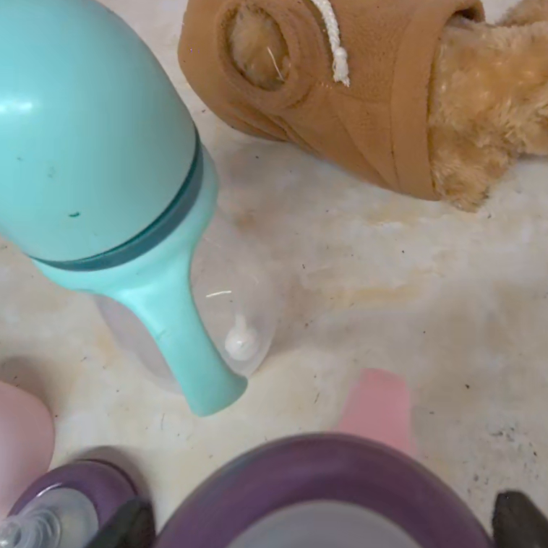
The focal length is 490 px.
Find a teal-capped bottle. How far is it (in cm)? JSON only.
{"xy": [36, 96], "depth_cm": 12.2}
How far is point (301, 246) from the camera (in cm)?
30.2
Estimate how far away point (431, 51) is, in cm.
23.1
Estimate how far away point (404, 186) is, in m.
0.273
